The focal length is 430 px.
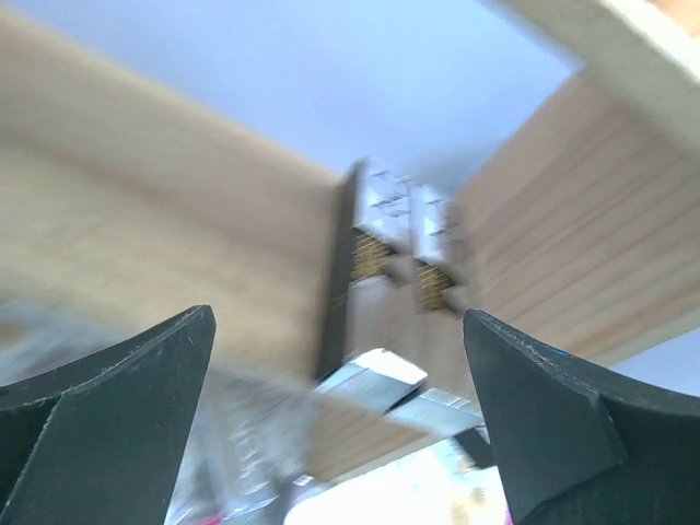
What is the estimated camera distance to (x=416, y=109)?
603mm

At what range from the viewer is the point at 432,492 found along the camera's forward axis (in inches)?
19.19

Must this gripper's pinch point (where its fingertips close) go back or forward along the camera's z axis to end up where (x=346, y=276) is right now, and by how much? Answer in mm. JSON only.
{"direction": "forward", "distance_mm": 118}

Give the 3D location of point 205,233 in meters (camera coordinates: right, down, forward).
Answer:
(-0.086, -0.021, 0.270)

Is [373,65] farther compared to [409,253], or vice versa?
[373,65]

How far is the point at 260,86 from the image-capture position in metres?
0.536

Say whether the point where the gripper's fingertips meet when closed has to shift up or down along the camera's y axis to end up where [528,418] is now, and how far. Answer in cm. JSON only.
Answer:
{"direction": "down", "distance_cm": 1.7}

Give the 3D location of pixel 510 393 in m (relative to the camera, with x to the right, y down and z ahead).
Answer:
(0.043, 0.032, 0.109)

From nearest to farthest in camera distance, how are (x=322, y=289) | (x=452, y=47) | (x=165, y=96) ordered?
(x=322, y=289)
(x=165, y=96)
(x=452, y=47)

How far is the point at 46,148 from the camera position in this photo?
250 millimetres

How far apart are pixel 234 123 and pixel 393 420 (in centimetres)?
27.1

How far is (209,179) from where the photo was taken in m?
0.299

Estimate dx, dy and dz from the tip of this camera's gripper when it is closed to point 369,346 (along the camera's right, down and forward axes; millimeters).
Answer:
(16, 25, 81)

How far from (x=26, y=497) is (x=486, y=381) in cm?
11.1

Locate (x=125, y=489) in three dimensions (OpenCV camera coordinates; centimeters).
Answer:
(-4.7, 4.8, 9.2)

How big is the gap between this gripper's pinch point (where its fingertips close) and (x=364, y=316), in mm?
94

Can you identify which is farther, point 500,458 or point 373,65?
point 373,65

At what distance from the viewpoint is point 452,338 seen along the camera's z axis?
0.865 feet

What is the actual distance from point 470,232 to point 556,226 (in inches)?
3.40

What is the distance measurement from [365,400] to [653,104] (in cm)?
20.2

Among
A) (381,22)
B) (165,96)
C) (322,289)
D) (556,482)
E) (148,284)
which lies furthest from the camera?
(381,22)

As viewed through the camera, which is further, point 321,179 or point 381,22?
point 381,22

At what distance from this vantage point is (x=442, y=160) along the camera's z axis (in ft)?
2.294

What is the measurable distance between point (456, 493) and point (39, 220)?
19.68 inches

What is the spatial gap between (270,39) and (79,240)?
0.360 m

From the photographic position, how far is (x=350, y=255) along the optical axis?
272mm

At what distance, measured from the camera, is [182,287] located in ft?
0.792
